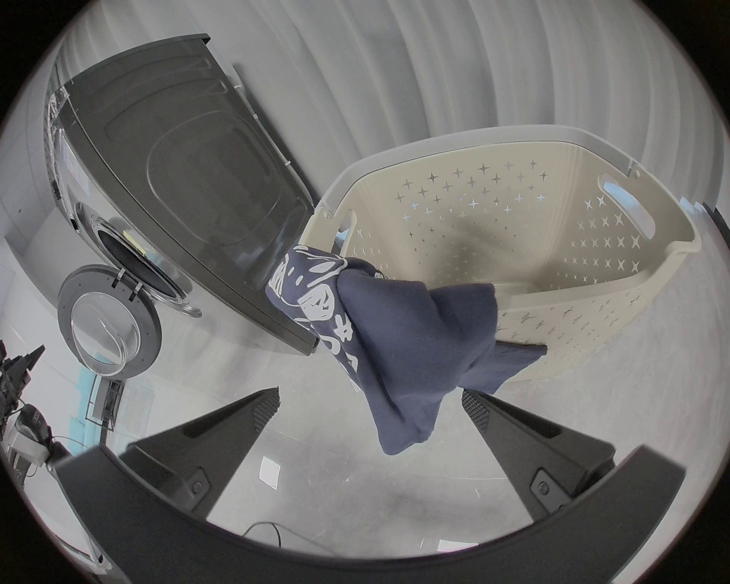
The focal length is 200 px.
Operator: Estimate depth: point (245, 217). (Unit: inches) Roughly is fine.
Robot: approximately 14 inches
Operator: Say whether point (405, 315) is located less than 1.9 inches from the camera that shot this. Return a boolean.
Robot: false
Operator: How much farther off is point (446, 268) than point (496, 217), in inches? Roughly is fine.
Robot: approximately 5 inches
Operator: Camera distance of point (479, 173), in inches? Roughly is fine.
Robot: approximately 10 inches
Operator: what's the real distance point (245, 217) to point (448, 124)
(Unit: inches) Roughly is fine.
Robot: approximately 23 inches
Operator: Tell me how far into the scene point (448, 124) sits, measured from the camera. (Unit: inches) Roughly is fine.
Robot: approximately 17 inches
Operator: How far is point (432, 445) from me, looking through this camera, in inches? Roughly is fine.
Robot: approximately 12 inches
